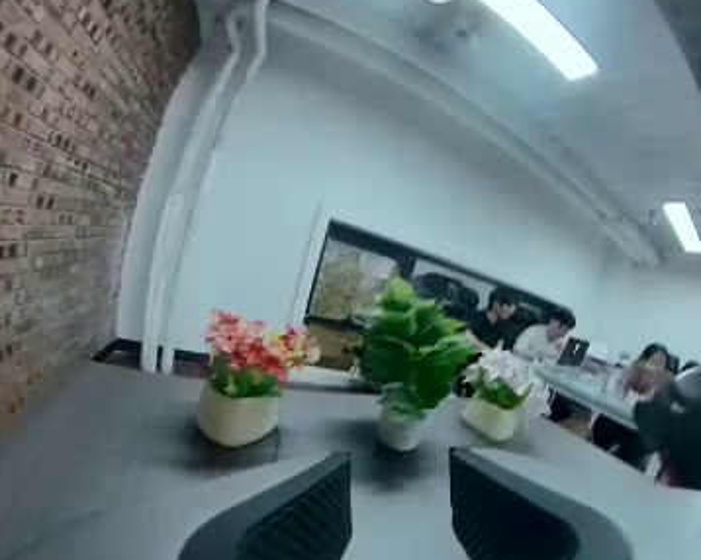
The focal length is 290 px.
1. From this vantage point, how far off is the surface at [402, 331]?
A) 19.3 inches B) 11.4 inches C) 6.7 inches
A) 19.3 inches
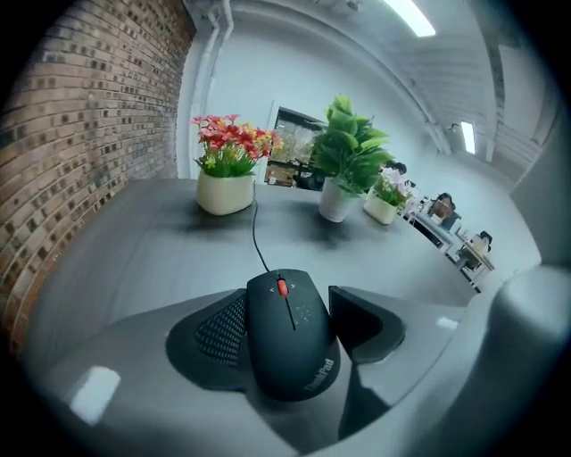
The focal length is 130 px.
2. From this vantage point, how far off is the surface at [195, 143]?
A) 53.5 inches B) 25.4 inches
A) 53.5 inches
